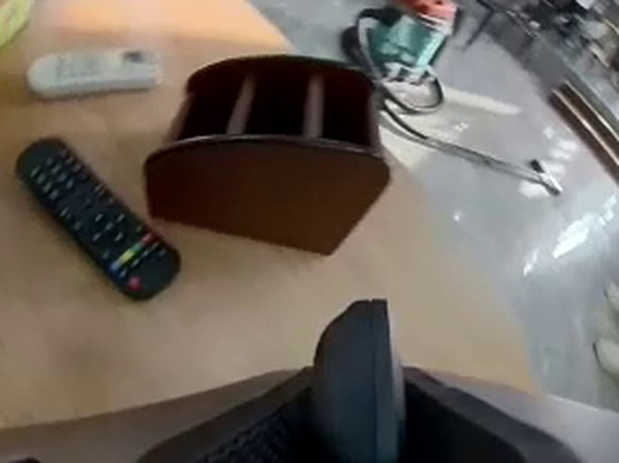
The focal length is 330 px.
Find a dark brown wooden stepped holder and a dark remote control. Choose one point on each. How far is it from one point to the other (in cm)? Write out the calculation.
Dark brown wooden stepped holder: at (271, 152), depth ≈ 18.2 cm
Dark remote control: at (130, 256), depth ≈ 19.6 cm
Difference across the image ≈ 12.4 cm
Depth difference = 19.6 - 18.2 = 1.4 cm
Distance = √(difference across the image² + depth difference²) = √(12.4² + 1.4²) = 12.5 cm
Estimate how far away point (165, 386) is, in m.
0.175
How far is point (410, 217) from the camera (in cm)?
35.7
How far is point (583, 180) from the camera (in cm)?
204.5
